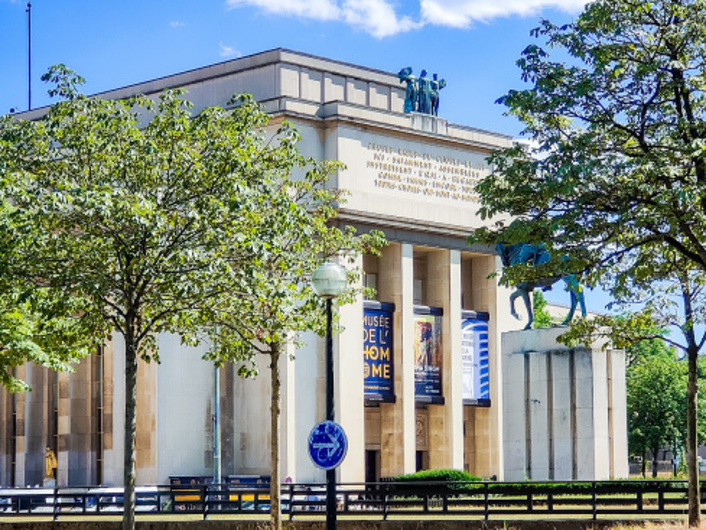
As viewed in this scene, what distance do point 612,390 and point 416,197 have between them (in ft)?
65.5

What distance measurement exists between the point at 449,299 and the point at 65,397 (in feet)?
67.5

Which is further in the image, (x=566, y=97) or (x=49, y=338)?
(x=49, y=338)

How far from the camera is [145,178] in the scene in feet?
74.2

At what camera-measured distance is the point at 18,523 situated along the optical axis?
3377 centimetres

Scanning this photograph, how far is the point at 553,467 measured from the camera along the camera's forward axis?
46368mm

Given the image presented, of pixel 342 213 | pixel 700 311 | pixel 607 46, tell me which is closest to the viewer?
pixel 607 46

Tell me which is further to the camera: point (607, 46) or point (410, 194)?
point (410, 194)

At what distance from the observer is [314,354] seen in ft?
203

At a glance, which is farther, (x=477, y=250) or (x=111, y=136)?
(x=477, y=250)

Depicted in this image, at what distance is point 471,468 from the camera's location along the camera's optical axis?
71.7 metres

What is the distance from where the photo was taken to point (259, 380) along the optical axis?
200ft

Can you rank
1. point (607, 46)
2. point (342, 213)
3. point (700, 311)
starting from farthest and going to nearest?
point (342, 213)
point (700, 311)
point (607, 46)

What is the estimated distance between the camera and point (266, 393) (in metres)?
60.5

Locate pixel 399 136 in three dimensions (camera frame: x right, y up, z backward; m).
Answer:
(2.35, 6.53, -64.82)

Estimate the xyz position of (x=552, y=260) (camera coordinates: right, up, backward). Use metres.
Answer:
(3.61, 0.08, -23.02)

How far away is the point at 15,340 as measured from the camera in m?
32.8

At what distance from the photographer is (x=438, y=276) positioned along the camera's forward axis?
67924 millimetres

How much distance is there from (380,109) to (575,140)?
146 feet

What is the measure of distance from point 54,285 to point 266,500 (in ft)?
52.9

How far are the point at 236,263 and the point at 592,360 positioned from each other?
84.6 ft

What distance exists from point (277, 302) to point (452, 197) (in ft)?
140

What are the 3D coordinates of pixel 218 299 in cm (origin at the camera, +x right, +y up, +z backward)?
(-257, -67, -2436)
